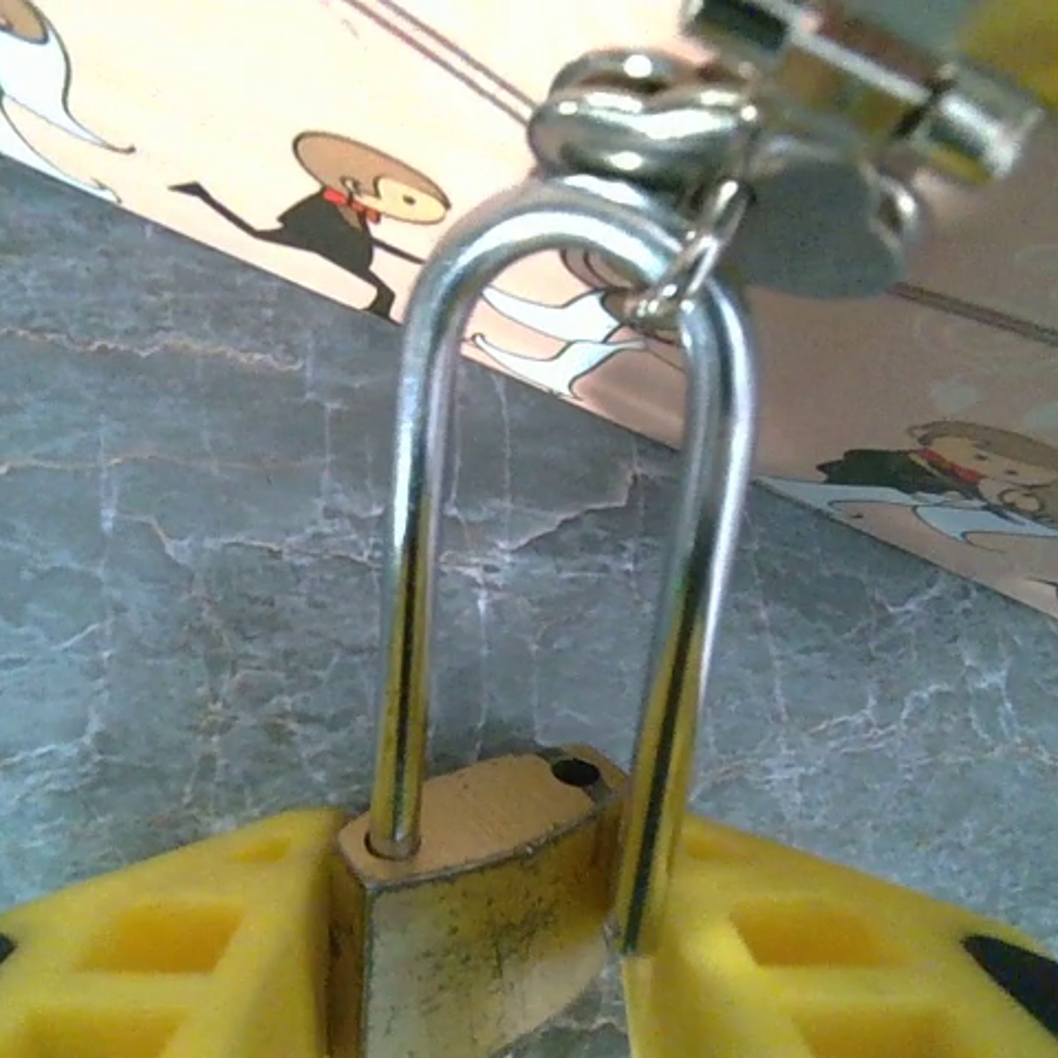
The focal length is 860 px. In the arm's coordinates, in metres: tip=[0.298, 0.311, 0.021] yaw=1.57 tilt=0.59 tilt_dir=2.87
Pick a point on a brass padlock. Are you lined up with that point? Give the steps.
Brass padlock: pixel (470, 871)
Where the gripper would land: (486, 845)
Offset right in the picture ≈ -0.005 m
Offset up in the picture ≈ 0.003 m
Picture right, in the arm's axes = (cos(yaw), sin(yaw)) = (cos(1.57), sin(1.57)) = (0.001, 1.000)
Picture up, in the arm's axes = (-sin(yaw), cos(yaw)) = (-1.000, 0.001)
Move = offset right × picture right + offset up × picture up = -0.005 × (0.001, 1.000) + 0.003 × (-1.000, 0.001) = (-0.003, -0.005) m
New position = tip + move = (0.298, 0.311) + (-0.003, -0.005) = (0.295, 0.306) m
Distance to move = √((-0.003)² + (-0.005)²) = 0.006 m
Lined up (within 0.02 m)? 0.006 < 0.02, so yes
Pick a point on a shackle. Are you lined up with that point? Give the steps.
Shackle: pixel (426, 441)
Where the gripper would land: (486, 845)
Offset right in the picture ≈ -0.011 m
Offset up in the picture ≈ 0.038 m
Picture right, in the arm's axes = (cos(yaw), sin(yaw)) = (cos(1.57), sin(1.57)) = (0.001, 1.000)
Picture up, in the arm's axes = (-sin(yaw), cos(yaw)) = (-1.000, 0.001)
Move = offset right × picture right + offset up × picture up = -0.011 × (0.001, 1.000) + 0.038 × (-1.000, 0.001) = (-0.038, -0.011) m
New position = tip + move = (0.298, 0.311) + (-0.038, -0.011) = (0.260, 0.300) m
Distance to move = √((-0.038)² + (-0.011)²) = 0.040 m
Lined up (within 0.02 m)? 0.040 ≥ 0.02, so no
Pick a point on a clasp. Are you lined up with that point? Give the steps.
Clasp: pixel (640, 111)
Where the gripper would land: (486, 845)
Offset right in the picture ≈ -0.002 m
Offset up in the picture ≈ 0.052 m
Picture right, in the arm's axes = (cos(yaw), sin(yaw)) = (cos(1.57), sin(1.57)) = (0.001, 1.000)
Picture up, in the arm's axes = (-sin(yaw), cos(yaw)) = (-1.000, 0.001)
Move = offset right × picture right + offset up × picture up = -0.002 × (0.001, 1.000) + 0.052 × (-1.000, 0.001) = (-0.052, -0.002) m
New position = tip + move = (0.298, 0.311) + (-0.052, -0.002) = (0.246, 0.309) m
Distance to move = √((-0.052)² + (-0.002)²) = 0.052 m
Lined up (within 0.02 m)? 0.052 ≥ 0.02, so no
